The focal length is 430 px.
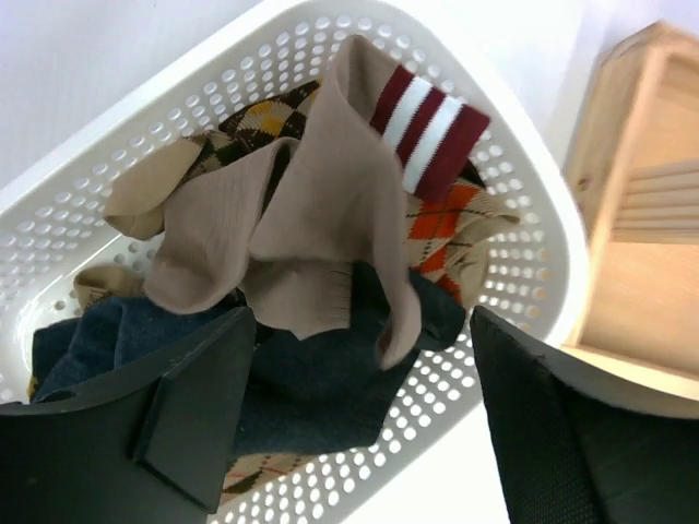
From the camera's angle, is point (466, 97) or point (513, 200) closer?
point (466, 97)

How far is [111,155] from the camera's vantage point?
0.699 feet

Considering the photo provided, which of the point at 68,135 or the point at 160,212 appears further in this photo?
the point at 68,135

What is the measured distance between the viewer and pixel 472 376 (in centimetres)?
25.5

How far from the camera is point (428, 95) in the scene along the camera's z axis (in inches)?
8.36

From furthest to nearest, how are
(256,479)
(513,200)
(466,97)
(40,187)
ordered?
(256,479)
(513,200)
(466,97)
(40,187)

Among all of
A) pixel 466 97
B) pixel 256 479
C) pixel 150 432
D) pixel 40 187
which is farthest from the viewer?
pixel 256 479

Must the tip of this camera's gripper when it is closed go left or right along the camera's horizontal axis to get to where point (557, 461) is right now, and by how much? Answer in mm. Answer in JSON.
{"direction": "right", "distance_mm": 39}

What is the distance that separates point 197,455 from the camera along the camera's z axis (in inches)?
3.99

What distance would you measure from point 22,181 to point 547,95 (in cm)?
33.8

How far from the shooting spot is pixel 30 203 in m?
0.200

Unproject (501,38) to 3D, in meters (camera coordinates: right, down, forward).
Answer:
(0.109, -0.166, 0.313)

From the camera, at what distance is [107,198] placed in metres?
0.242

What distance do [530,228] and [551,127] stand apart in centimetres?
11.5

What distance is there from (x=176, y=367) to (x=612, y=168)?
29.0cm

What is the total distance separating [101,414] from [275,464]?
9.60 inches

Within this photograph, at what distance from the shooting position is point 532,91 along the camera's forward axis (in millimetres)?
320

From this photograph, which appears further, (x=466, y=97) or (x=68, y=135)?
(x=68, y=135)

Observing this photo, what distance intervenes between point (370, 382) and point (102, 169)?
0.185 m

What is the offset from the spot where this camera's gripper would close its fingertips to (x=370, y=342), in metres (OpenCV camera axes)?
(0.008, 0.028, 0.105)

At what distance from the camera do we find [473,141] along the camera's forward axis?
226 millimetres

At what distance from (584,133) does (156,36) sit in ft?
1.005

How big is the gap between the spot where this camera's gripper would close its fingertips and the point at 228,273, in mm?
84

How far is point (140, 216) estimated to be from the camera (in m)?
0.237

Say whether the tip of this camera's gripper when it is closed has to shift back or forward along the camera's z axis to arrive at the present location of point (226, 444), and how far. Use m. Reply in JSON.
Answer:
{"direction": "back", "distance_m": 0.026}

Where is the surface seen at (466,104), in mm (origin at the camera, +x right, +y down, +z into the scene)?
(63, -89, 238)

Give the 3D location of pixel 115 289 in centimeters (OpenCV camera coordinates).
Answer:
(-14.9, 1.7, 26.2)
